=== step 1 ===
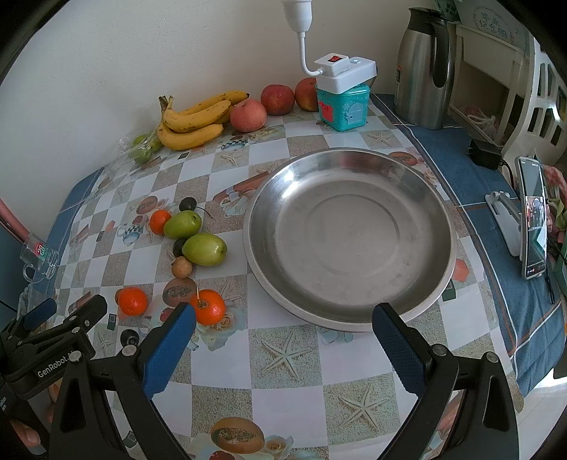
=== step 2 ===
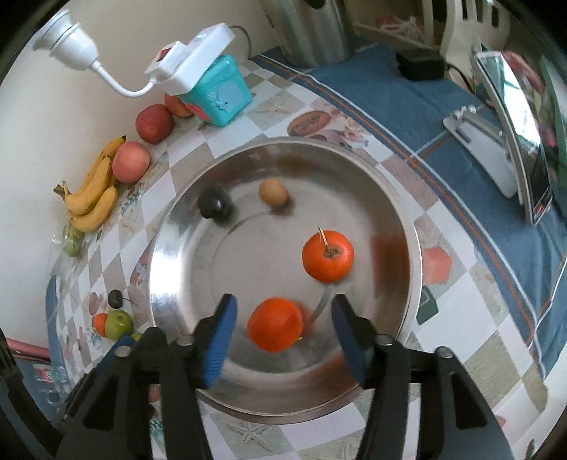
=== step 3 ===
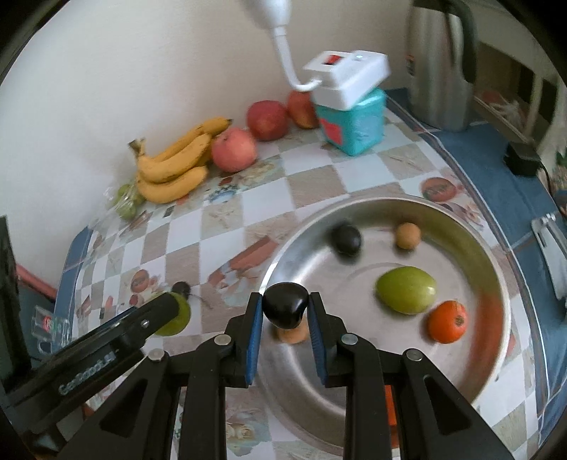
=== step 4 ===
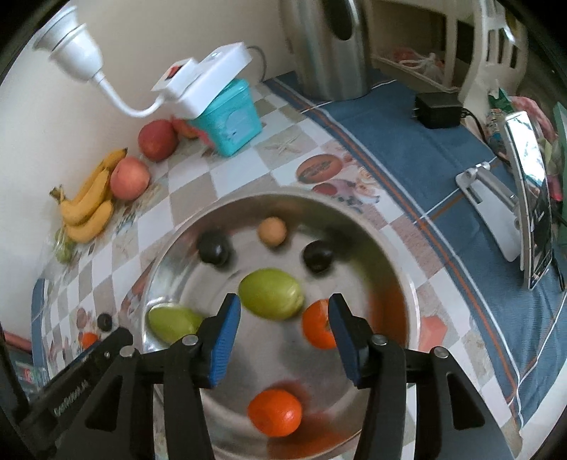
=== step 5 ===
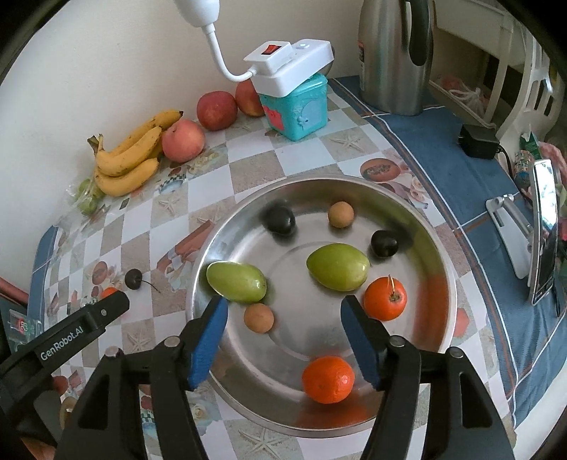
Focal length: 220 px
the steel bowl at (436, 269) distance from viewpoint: 154 millimeters
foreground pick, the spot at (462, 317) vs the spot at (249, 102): the spot at (462, 317)
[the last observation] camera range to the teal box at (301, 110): 239 millimeters
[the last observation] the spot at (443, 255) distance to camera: 149 millimeters
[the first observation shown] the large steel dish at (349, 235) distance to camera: 240 millimeters
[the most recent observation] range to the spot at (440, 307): 140 millimeters
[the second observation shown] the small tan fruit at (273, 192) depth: 185 millimeters
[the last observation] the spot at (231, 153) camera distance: 297 millimeters
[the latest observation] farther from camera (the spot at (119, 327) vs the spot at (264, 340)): the spot at (119, 327)
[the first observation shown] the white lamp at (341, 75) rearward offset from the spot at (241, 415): 90 millimeters
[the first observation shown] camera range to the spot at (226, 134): 408 millimeters
